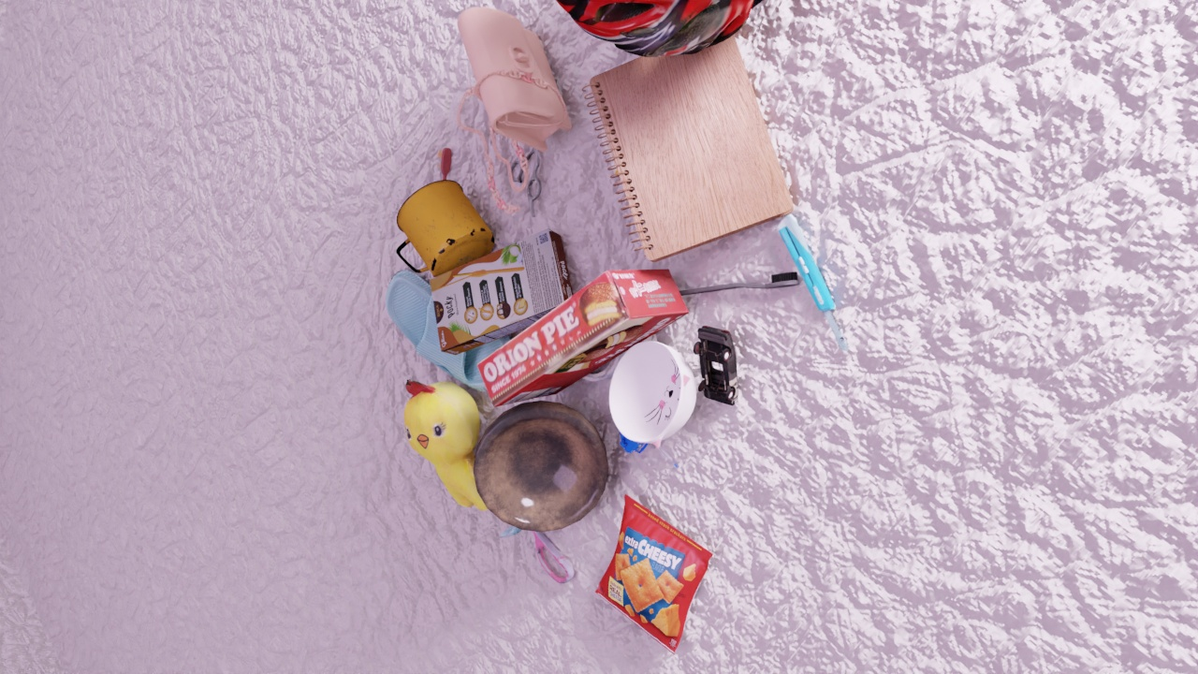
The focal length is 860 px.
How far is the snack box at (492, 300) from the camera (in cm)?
109.1
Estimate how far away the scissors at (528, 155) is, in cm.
107.7
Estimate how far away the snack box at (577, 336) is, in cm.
98.0
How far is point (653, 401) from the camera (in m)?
0.943
